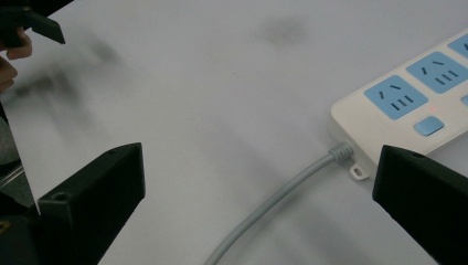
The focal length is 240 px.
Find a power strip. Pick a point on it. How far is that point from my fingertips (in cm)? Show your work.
Where the fingertips would meet: pixel (252, 146), depth ≈ 11.2 cm
Power strip: pixel (405, 113), depth ≈ 18.2 cm
Ahead = object depth − fingertip depth = 18.2 − 11.2 = 7.0 cm
Right of the fingertips ≈ 12.2 cm
Down from the fingertips ≈ -2.1 cm
Total distance = √(ahead² + right² + down²) = √(7.0² + 12.2² + (-2.1)²) = 14.2 cm
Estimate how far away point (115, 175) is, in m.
0.074
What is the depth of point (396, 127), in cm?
17.8
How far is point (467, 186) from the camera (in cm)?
6.3
